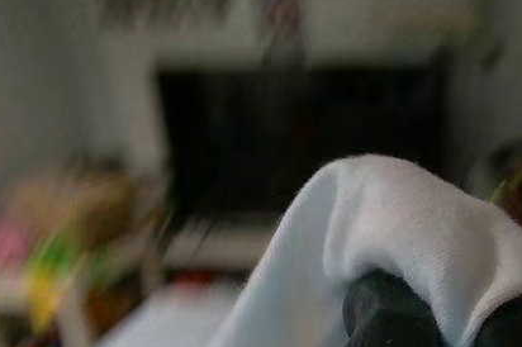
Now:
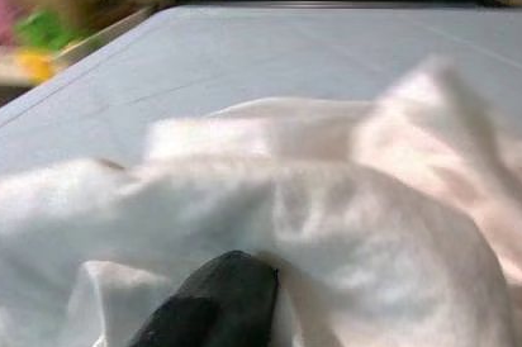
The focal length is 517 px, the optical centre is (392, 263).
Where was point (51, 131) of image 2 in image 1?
out of view
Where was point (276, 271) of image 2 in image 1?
out of view
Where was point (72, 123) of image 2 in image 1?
out of view
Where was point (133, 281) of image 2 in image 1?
out of view
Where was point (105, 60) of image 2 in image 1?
out of view
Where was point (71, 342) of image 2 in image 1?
out of view
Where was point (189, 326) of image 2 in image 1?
on the gripper
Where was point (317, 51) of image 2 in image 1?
out of view
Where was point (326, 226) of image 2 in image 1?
out of view
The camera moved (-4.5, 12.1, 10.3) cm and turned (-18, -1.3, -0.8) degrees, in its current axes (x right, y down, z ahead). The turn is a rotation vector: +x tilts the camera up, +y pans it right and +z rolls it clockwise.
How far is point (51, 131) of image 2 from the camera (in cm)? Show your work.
Same point in image 1: out of view, so can't triangulate
Depth ≈ 39.6 cm
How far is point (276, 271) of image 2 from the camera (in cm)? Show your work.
Same point in image 1: out of view, so can't triangulate
Depth ≈ 9.0 cm
